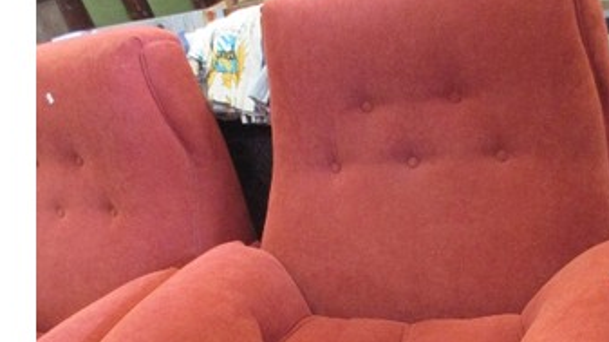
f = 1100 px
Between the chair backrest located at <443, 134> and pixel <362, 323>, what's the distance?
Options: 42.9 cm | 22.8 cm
42.9 cm
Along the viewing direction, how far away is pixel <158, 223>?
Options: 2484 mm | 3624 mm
2484 mm
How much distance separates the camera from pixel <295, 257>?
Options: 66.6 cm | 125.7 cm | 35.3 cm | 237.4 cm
237.4 cm
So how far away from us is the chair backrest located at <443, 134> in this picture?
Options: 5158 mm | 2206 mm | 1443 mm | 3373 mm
2206 mm
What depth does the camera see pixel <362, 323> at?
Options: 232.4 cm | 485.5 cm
232.4 cm
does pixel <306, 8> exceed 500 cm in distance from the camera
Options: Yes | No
No
